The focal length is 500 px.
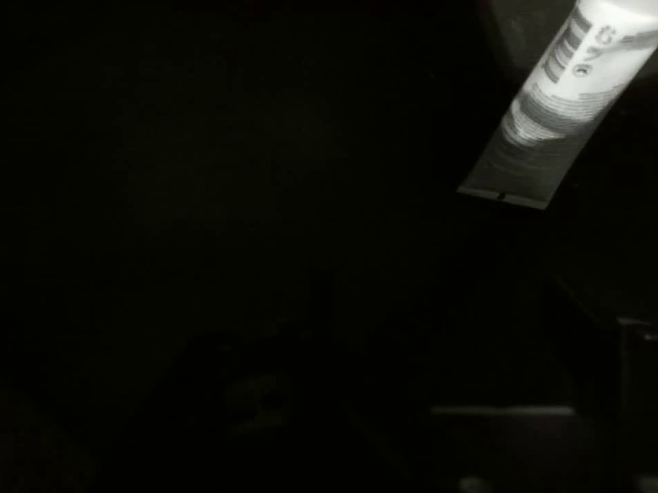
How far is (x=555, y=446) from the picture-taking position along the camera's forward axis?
0.086 meters

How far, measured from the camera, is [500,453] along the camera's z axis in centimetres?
8.5

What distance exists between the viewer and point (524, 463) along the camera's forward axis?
83 millimetres

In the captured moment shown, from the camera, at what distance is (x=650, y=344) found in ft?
0.387

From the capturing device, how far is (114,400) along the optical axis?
8.03 inches

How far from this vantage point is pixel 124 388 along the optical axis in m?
0.205

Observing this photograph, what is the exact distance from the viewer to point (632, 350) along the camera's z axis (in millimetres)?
121

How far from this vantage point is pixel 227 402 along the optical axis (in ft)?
0.369

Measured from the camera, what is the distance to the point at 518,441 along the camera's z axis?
88mm
